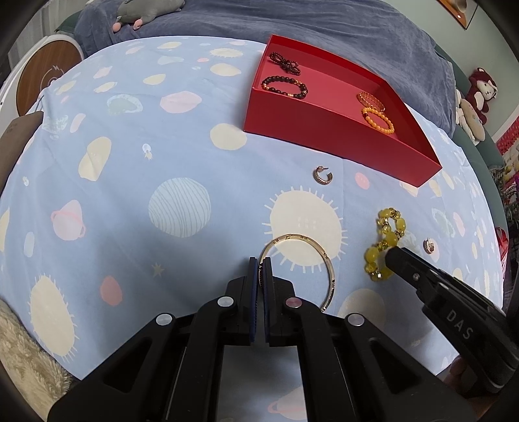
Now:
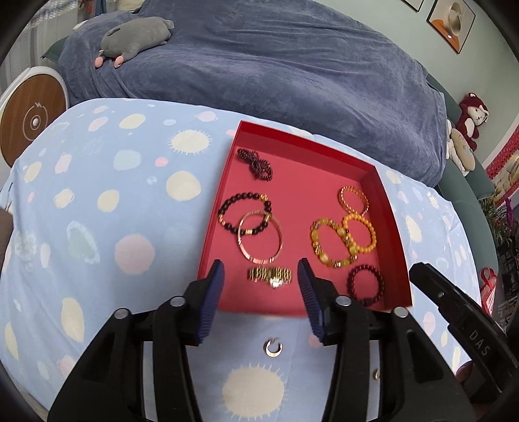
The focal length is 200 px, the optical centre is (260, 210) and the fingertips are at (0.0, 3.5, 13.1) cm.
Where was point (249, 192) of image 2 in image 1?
[286, 77]
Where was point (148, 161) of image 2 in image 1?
[191, 59]
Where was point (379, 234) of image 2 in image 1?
[396, 125]
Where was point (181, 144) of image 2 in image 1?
[219, 53]
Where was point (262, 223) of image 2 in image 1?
[301, 93]
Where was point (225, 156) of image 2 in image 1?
[259, 58]
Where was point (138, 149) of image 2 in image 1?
[180, 56]
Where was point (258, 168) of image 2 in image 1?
[288, 65]
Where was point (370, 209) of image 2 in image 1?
[386, 110]
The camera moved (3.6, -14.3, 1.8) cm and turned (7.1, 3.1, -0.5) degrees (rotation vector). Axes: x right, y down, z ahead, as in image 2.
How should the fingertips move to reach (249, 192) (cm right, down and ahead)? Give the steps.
Match in image 1: (286, 77)
Lens distortion: too large to triangulate
Estimated depth ≈ 25.1 cm
Right of the camera = (x - centre x) * depth / focal length = (249 - 260) * 25.1 / 200 = -1.4 cm
Down from the camera = (y - centre y) * depth / focal length = (192 - 210) * 25.1 / 200 = -2.3 cm
Offset = (right, down, depth) - fingertips = (-1.4, -2.3, 25.1) - (0.0, 3.5, 13.1) = (-1.4, -5.8, 12.0) cm
If I closed now, would that point be between the fingertips? no
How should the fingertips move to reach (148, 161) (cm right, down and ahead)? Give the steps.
Match in image 1: (191, 59)
Lens distortion: too large to triangulate
Estimated depth ≈ 24.7 cm
Right of the camera ≈ -15.9 cm
Down from the camera ≈ -7.1 cm
Offset = (right, down, depth) - fingertips = (-15.9, -7.1, 24.7) - (0.0, 3.5, 13.1) = (-15.9, -10.6, 11.6) cm
If I closed now, would that point be between the fingertips? no
